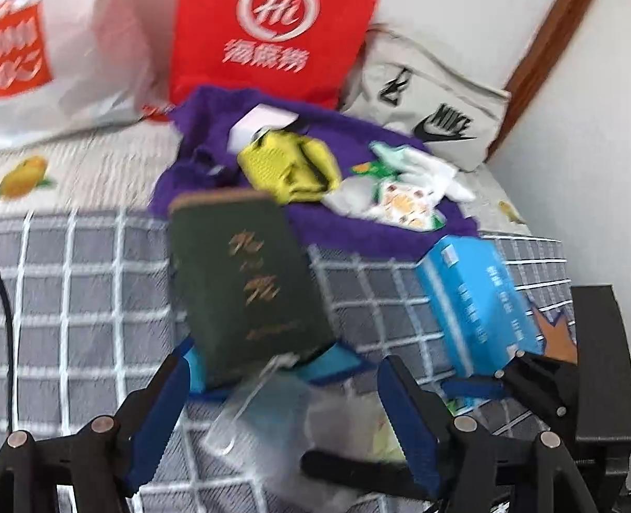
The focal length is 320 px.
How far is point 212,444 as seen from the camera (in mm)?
167

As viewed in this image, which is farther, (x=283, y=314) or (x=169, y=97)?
(x=169, y=97)

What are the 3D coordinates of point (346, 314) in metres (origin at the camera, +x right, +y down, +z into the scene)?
(0.026, 0.047, 0.261)

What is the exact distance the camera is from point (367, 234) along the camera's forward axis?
289mm

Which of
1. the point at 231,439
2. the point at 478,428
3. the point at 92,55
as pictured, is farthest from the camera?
the point at 92,55

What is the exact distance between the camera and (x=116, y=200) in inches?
9.69

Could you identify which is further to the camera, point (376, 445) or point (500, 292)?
point (500, 292)

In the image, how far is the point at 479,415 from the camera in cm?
24.7

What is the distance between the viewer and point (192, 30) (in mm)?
278

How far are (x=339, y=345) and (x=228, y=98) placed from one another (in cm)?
31.1

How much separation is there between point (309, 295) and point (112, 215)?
17.1 centimetres

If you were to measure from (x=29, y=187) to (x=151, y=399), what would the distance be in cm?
29.1

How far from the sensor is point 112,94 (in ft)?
0.84

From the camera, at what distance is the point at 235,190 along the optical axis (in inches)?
8.45

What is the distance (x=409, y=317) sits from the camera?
28.6cm

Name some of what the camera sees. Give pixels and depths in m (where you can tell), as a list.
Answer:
- yellow-green bag [289, 165]: 0.251 m
- Nike tote [435, 107]: 0.427 m
- purple cloth [341, 223]: 0.274 m
- book [248, 279]: 0.178 m
- white plastic bag [39, 39]
- pouch [283, 426]: 0.191 m

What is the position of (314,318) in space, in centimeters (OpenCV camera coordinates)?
(0.0, 3.6, 18.0)

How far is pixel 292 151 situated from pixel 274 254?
0.473 feet
